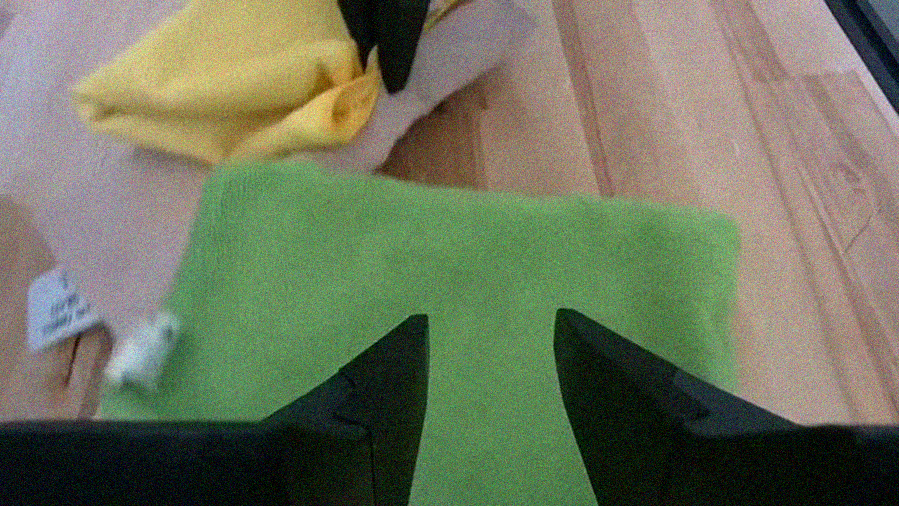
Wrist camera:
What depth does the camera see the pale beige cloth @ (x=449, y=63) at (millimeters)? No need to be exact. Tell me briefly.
226 millimetres or so.
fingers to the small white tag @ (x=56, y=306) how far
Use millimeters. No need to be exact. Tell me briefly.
roughly 222 millimetres
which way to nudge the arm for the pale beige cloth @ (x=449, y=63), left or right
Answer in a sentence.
Pretty sure it's left.
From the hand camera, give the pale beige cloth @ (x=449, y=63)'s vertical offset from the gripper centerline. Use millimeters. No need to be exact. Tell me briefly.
Approximately 69 millimetres up.
